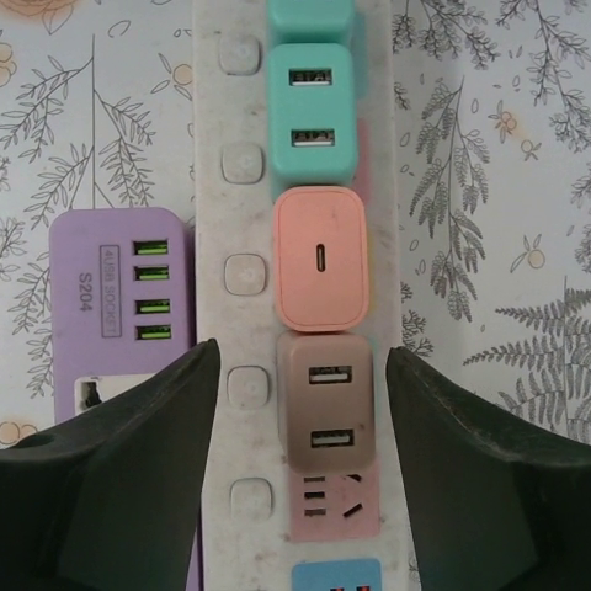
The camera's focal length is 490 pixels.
Prompt: If you want to line up with the purple block at pixel [121, 308], is it a left or a right move?
Response: left

Prompt: What direction, left or right, puts the gripper in line with the strip at pixel [238, 319]?
Response: left

Prompt: Find the left/right offset of the salmon plug at pixel [321, 259] relative to the tips of the gripper. In cm, please. Count right as positive.
Response: +0.6

Prompt: From the jaws, how far left or right is the brown two-port USB plug at pixel [326, 400], in cm? Use signs: + is right.
Response: +0.7

